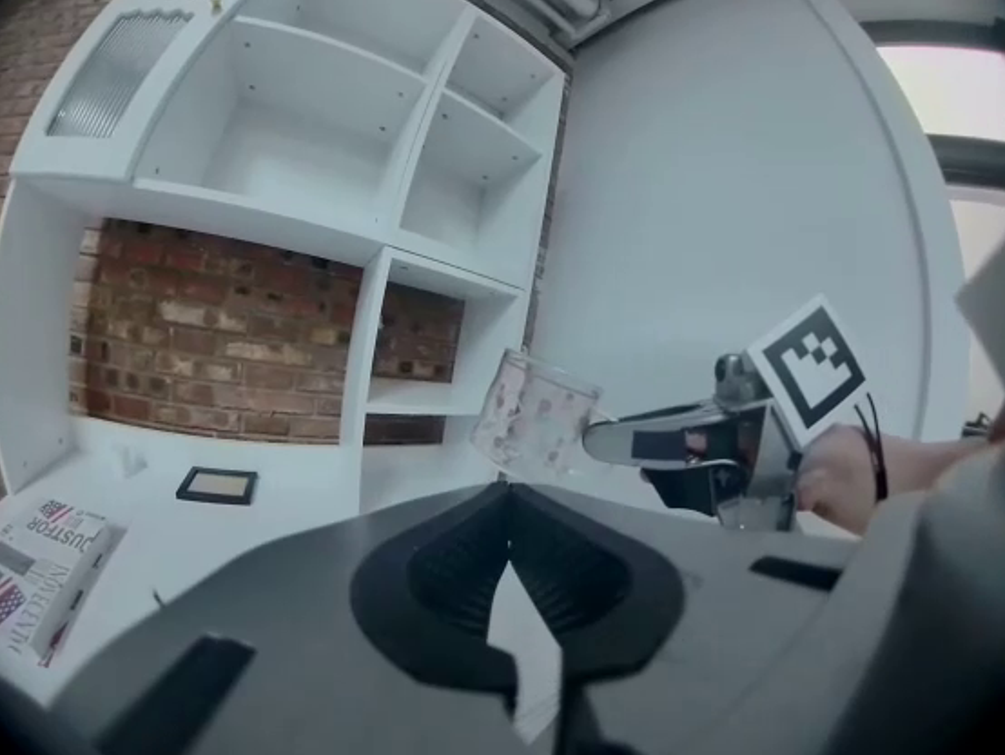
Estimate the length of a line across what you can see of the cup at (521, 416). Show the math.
Actual size ≈ 7.8 cm
Edge pixels: (486, 401), (579, 441)
Apparent size = sqrt((579 - 486)^2 + (441 - 401)^2) = 101 px
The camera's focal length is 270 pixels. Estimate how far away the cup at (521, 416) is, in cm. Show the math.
Distance from the camera = focal length * actual size / apparent size = 270 * 7.8 / 101 = 20.9 cm
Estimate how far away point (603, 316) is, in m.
0.82
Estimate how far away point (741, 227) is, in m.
0.54
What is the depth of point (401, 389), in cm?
56.5
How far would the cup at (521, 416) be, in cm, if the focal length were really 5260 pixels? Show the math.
Distance from the camera = focal length * actual size / apparent size = 5260 * 7.8 / 101 = 406.2 cm
